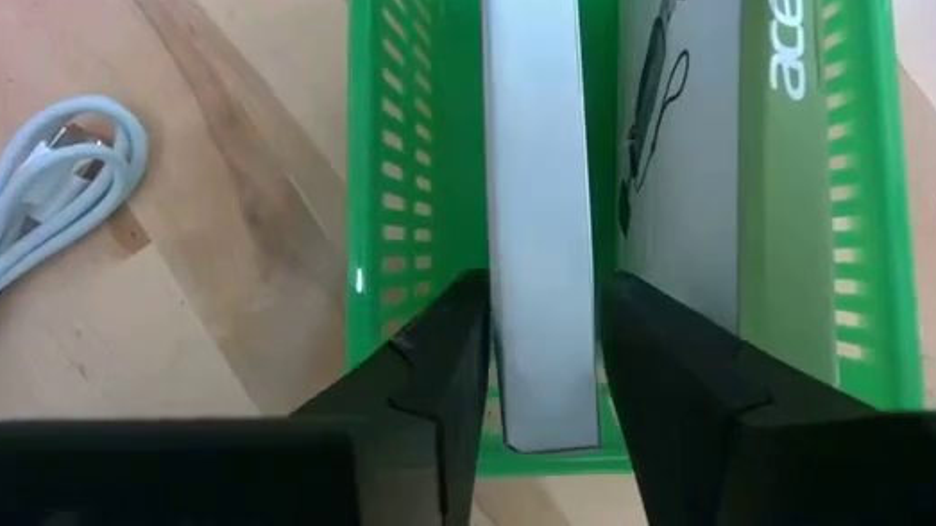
Relative to the jaws and in their own frame, the green basket at x=369, y=151 is 3.7 centimetres left, 2.4 centimetres up and 1.9 centimetres forward.
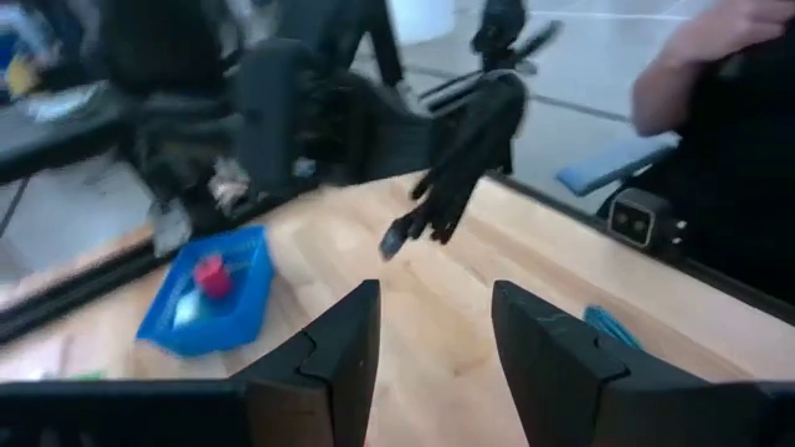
Relative to the jaws and in their own frame, the blue basket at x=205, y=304 is 23.7 centimetres left, 18.6 centimetres down and 30.6 centimetres forward.
